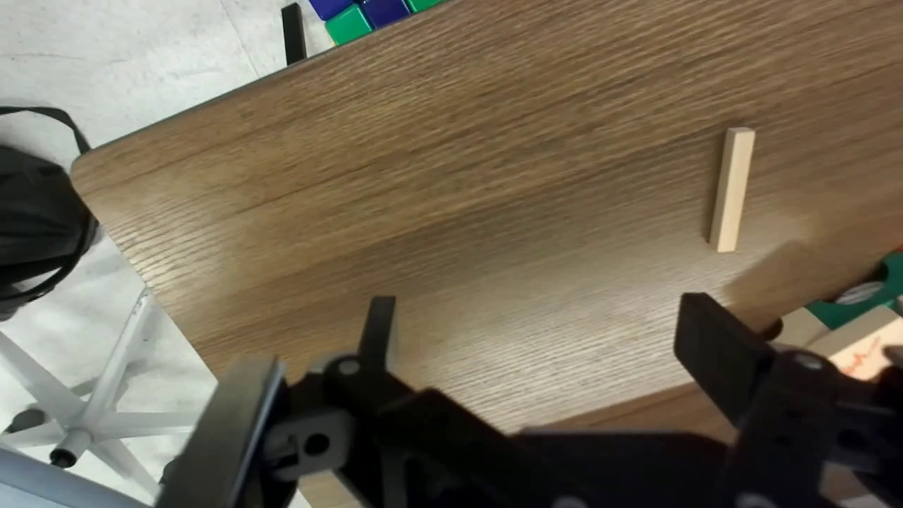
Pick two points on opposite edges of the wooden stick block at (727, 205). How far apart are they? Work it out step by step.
True size ≈ 7.1 cm
Edges: (720, 251), (741, 127)
Size in the image = √((741 - 720)² + (251 - 127)²) = 126 px
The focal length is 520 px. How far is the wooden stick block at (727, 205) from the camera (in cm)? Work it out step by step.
Distance from the camera = focal length · true size / size in the image = 520 · 7.1 / 126 = 29.3 cm
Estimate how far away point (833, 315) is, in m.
0.312
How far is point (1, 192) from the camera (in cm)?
91.4
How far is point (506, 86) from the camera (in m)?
0.265
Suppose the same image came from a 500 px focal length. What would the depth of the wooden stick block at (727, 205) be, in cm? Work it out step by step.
Distance from the camera = focal length · true size / size in the image = 500 · 7.1 / 126 = 28.2 cm
